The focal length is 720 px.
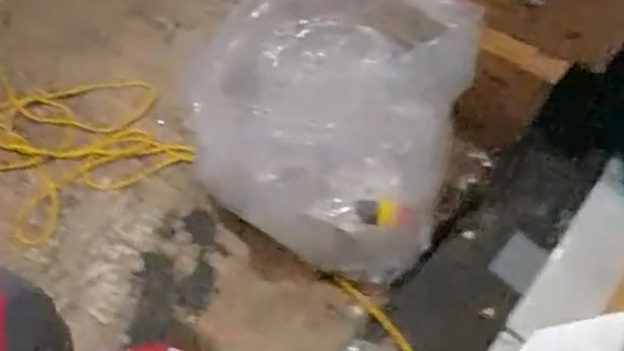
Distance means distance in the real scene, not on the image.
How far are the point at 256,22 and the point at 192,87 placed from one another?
217 millimetres

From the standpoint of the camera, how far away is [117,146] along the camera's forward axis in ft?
5.307

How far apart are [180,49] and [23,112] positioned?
0.405 metres

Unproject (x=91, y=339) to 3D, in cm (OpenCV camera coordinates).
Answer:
(-43.9, 32.7, 142.3)

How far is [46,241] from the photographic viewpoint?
1.480m

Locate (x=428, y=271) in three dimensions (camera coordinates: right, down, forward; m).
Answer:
(0.228, 0.190, 1.515)

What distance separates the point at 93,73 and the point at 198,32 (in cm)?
28.0

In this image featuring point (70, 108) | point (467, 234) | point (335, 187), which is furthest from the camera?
point (70, 108)

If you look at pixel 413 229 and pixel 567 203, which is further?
pixel 567 203

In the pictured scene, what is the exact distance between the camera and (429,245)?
151.5 cm

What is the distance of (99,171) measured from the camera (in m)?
1.573

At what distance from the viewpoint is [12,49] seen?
5.690ft

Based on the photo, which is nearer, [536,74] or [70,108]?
[536,74]

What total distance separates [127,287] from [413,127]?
660 mm

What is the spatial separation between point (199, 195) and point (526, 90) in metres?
0.701

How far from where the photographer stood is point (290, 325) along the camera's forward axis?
1.476 meters

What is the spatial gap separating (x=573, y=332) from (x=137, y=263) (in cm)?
110.5

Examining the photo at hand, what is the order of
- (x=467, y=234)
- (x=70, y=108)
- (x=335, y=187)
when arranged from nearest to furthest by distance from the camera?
(x=335, y=187) → (x=467, y=234) → (x=70, y=108)

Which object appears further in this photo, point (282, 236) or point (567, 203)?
point (567, 203)

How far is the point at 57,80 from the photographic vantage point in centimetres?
170.7

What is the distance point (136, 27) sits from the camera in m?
1.767

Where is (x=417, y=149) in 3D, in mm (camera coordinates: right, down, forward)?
(189, -49, 1358)

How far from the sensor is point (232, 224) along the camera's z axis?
1.526 metres
